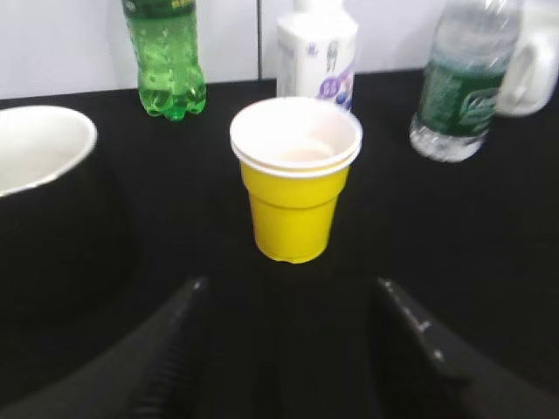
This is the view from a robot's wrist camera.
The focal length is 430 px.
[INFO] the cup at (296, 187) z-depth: 208 millimeters
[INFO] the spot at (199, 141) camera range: 359 millimeters
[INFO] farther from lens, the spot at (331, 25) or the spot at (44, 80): the spot at (44, 80)
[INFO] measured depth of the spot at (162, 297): 234 millimeters
